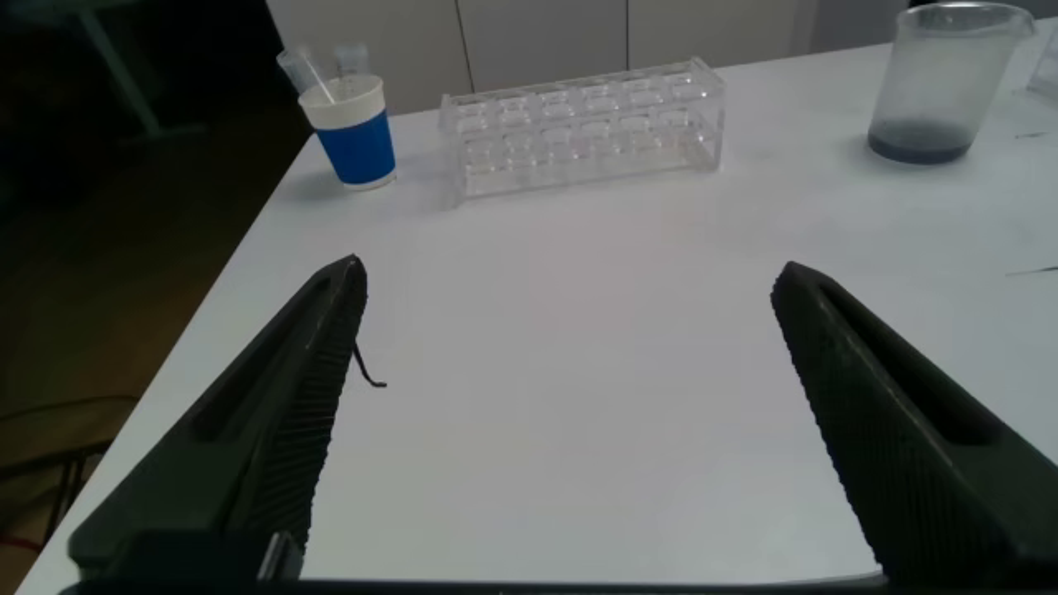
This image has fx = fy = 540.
Give me the width of the blue paper cup @ (351, 123), please. [millimeters] Answer in a sentence.
Answer: Side to side, the width of the blue paper cup @ (351, 123) is about 62 millimetres.
what depth is the blue paper cup @ (351, 123) at
[millimeters] Answer in a sentence.
Answer: The z-distance from the camera to the blue paper cup @ (351, 123) is 480 millimetres.
The blue paper cup @ (351, 123): how long (millimeters)? Answer in a sentence.
Answer: Along its longest axis, the blue paper cup @ (351, 123) measures 101 millimetres.
